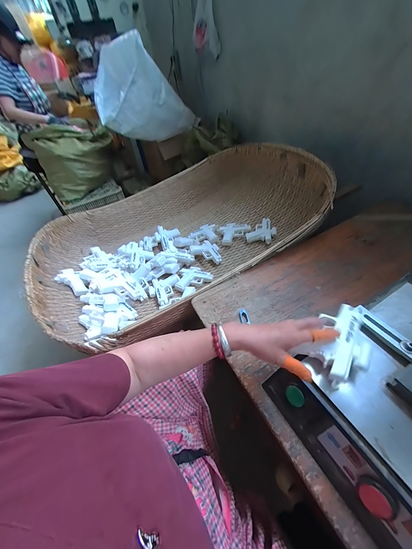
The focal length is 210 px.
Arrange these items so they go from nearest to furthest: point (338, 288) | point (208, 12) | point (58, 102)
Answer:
point (338, 288) < point (208, 12) < point (58, 102)

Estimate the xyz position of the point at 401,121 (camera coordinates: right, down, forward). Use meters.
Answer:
(0.761, -0.594, 0.824)

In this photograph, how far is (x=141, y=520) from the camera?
199mm

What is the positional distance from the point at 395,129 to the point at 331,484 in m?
1.18

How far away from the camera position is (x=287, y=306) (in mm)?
562

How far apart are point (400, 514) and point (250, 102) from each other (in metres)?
1.85

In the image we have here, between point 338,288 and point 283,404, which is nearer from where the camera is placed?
point 283,404

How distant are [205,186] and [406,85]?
86.4 centimetres

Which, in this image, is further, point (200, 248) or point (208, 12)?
point (208, 12)

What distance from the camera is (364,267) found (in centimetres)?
62.6

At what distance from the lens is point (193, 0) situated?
1.27 metres

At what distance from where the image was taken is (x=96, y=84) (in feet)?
3.60

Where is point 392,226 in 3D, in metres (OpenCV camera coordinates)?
(0.623, -0.161, 0.709)

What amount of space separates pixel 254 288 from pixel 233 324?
0.856ft

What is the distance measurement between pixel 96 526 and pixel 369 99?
134.8 cm

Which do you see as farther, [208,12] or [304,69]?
[208,12]

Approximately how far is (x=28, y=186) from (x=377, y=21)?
273.6 centimetres

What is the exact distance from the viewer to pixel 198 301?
0.60m

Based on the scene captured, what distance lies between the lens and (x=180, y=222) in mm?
1155

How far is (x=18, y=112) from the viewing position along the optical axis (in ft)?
4.20

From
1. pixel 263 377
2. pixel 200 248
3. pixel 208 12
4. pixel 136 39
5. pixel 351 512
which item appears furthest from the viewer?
pixel 208 12

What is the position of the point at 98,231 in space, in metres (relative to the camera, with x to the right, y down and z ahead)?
(-0.530, -0.214, 1.047)

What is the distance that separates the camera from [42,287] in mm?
690
